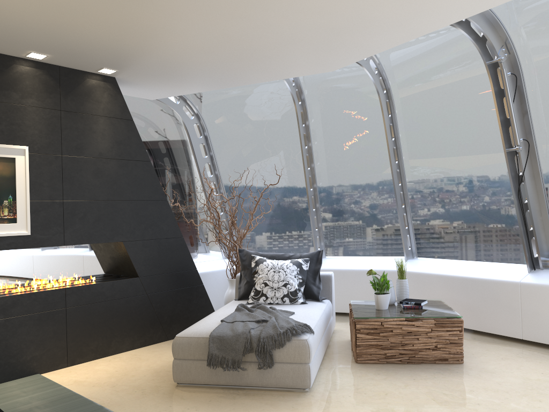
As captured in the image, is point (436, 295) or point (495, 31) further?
point (436, 295)

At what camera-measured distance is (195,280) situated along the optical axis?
573 centimetres

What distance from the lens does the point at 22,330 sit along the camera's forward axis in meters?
4.26

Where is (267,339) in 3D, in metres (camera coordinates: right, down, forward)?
(-0.05, 1.04, 3.72)

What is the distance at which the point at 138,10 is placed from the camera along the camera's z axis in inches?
136

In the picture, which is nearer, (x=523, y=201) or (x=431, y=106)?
(x=523, y=201)

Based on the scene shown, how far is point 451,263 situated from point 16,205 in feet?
15.5

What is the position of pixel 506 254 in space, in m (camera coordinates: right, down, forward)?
(2.63, 0.55, 5.38)

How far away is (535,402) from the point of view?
11.0 feet

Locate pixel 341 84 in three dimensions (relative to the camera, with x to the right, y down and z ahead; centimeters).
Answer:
(85, -154, 605)

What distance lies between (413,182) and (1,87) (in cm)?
467

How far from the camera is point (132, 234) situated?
5.11 m

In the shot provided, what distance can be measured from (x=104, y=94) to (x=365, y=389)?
3.78 metres

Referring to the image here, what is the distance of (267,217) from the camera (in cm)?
713

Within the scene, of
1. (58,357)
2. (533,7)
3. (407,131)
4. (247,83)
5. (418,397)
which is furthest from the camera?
(407,131)

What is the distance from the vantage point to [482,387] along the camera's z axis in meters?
3.68

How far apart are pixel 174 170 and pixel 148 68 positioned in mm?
2093

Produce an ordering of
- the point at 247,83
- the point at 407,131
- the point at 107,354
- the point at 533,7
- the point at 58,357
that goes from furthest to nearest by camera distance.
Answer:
the point at 407,131 → the point at 247,83 → the point at 107,354 → the point at 58,357 → the point at 533,7

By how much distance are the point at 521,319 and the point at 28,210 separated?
4.85m

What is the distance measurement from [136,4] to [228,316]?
2.64m

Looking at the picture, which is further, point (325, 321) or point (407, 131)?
point (407, 131)

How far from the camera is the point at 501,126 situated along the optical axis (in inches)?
183

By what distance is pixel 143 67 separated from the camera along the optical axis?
4755 millimetres
